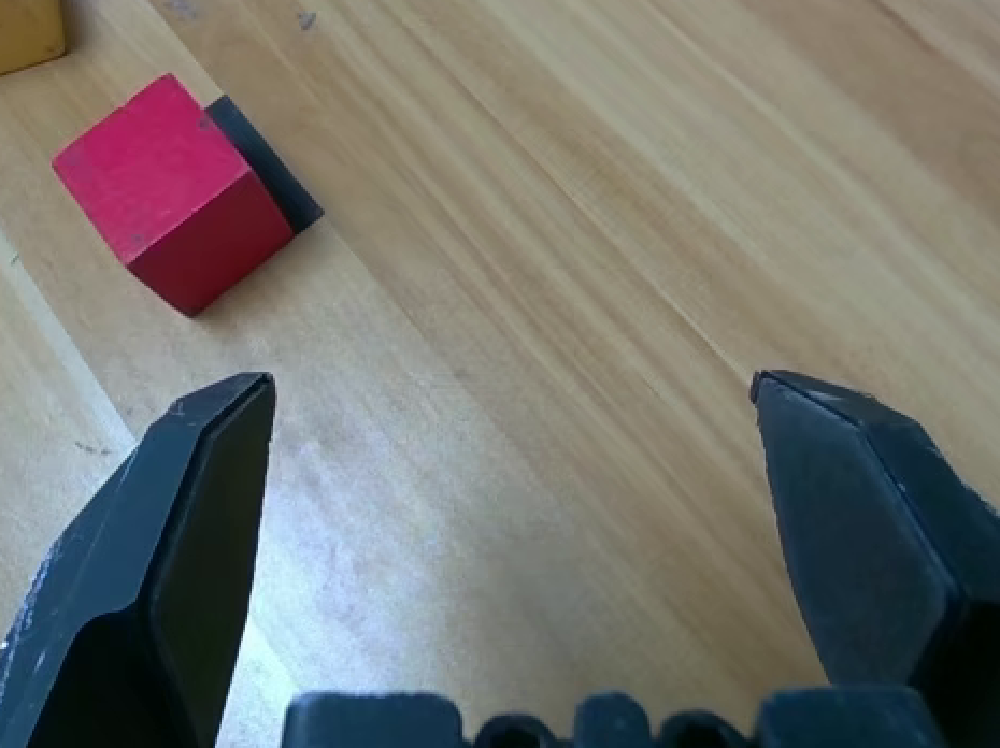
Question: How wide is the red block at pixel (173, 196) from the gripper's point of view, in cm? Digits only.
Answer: 5.4

